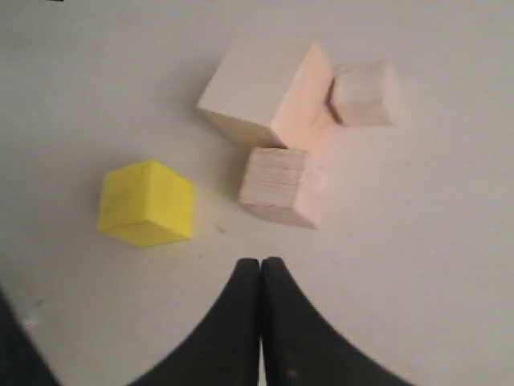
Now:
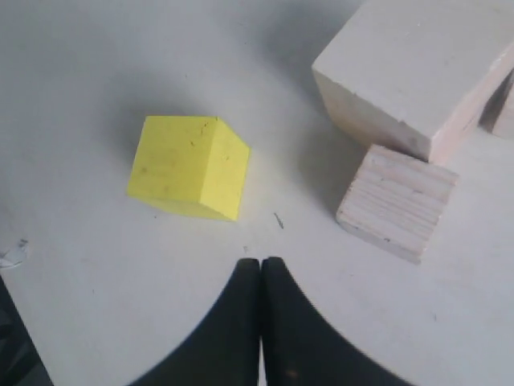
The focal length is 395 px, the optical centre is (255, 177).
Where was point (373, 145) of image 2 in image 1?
[252, 148]
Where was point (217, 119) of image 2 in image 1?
[152, 161]
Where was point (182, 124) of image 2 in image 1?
[130, 171]
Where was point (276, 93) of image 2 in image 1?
[205, 139]
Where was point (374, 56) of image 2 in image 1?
[235, 89]
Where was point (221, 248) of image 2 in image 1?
[180, 262]
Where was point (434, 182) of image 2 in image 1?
[293, 159]
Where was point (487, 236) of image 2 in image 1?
[356, 193]
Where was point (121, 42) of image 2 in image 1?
[94, 135]
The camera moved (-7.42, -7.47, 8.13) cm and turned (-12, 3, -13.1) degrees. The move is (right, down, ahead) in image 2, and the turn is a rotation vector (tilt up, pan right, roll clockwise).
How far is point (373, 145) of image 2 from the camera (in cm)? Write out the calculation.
Same point in image 1: (252, 148)
Lens distortion: small
Without the rotation = (252, 148) rotated by (12, -3, 13.1) degrees = (248, 61)
Parallax in x = 248 - 373 = -125 px
Pixels from centre = 248 - 255 = -7 px
Depth = (focal length × move right - pixels from centre × move ahead) / parallax = (395 × (-7.42) - (-7) × 8.13) / (-125) = (-2930.9 - (-56.91)) / (-125) = -2873.99 / (-125) = 23.0 cm
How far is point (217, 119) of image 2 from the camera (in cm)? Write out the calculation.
Same point in image 1: (152, 161)
Lens distortion: small
Without the rotation = (152, 161) rotated by (12, -3, 13.1) degrees = (142, 49)
Parallax in x = 142 - 217 = -75 px
Pixels from centre = 142 - 255 = -113 px
Depth = (focal length × move right - pixels from centre × move ahead) / parallax = (395 × (-7.42) - (-113) × 8.13) / (-75) = (-2930.9 - (-918.69)) / (-75) = -2012.21 / (-75) = 26.8 cm
